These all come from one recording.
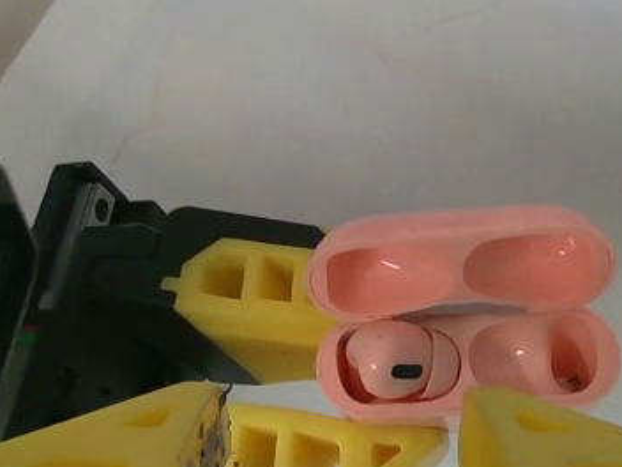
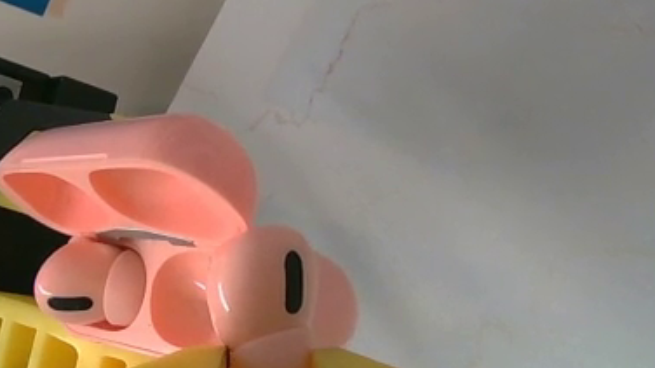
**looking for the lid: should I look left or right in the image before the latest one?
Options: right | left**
right

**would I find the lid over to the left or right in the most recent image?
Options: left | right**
left

